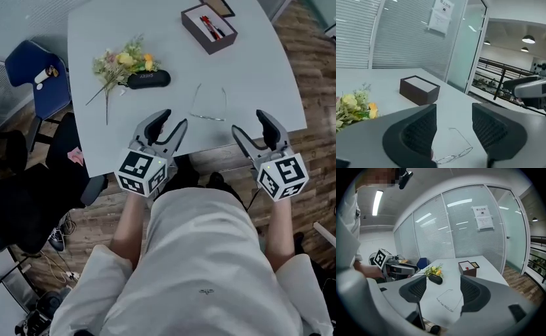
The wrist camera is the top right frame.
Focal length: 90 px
### Depth order question: does the spot at pixel (479, 3) come after the spot at pixel (388, 99) going away from the camera? Write 1 for yes and 0 for no.
1

### Tell me the distance from the camera to the spot at pixel (472, 18). Round it. Use a full sentence.
From the lens, the spot at pixel (472, 18) is about 1.5 m away.

### distance camera the spot at pixel (506, 105)
Round it. Use a full sentence.
The spot at pixel (506, 105) appears at a camera distance of 1.9 m.

### Judging from the image, how far is the spot at pixel (506, 105) from the spot at pixel (388, 99)? Round it. Use a full sentence.
From the spot at pixel (506, 105) to the spot at pixel (388, 99) it is 2.4 m.

### The spot at pixel (460, 46) is how far from the camera? Round it. Use a full sentence.
The spot at pixel (460, 46) appears at a camera distance of 1.6 m.

